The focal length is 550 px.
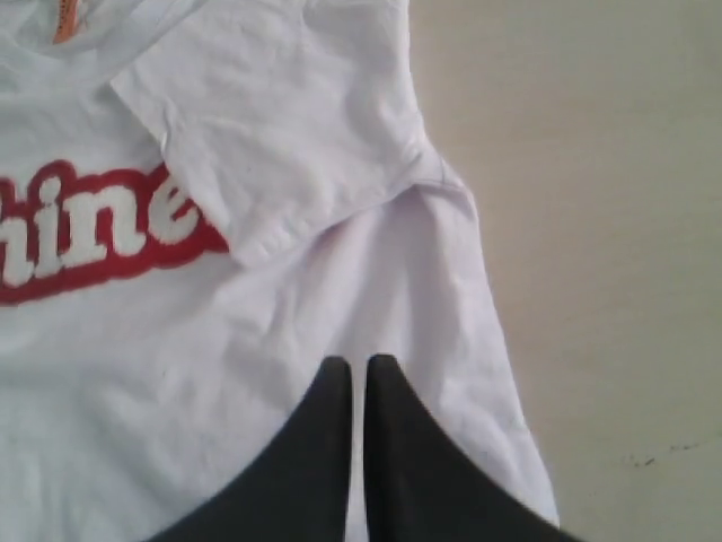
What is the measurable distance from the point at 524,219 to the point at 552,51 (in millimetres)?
86

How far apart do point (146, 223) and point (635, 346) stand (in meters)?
0.23

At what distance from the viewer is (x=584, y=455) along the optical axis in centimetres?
21.2

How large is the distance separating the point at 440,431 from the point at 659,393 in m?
0.16

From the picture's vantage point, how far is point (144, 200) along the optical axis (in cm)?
29.3

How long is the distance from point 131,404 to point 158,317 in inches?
1.65

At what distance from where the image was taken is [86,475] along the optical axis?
0.875ft

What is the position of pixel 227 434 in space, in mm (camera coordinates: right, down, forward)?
(-57, 81, 245)

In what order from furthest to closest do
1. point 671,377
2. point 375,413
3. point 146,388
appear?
point 146,388 > point 671,377 > point 375,413

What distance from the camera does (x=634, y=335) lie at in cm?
21.9

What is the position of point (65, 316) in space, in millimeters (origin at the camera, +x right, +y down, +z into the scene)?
(-150, 35, 288)

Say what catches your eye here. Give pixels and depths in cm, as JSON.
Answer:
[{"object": "folded sleeve", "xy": [283, 125], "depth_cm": 27.0}]

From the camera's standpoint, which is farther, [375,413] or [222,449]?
[222,449]

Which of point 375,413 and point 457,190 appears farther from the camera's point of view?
point 457,190

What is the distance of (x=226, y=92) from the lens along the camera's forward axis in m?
0.29

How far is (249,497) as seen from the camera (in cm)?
6.7

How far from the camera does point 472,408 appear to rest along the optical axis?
0.725ft

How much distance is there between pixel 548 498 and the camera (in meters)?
0.21
